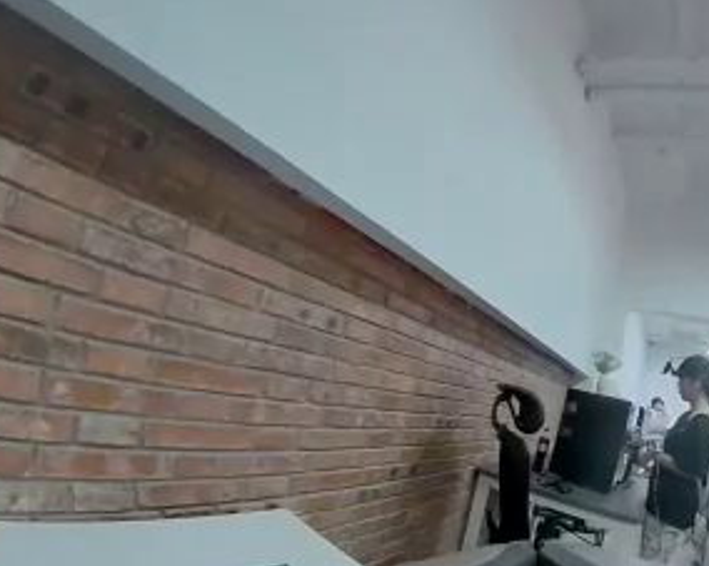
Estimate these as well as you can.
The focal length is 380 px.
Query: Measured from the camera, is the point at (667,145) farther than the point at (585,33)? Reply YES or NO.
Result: YES
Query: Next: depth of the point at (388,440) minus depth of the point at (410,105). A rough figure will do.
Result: 25 centimetres
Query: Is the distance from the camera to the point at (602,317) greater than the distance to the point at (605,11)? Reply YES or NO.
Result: YES
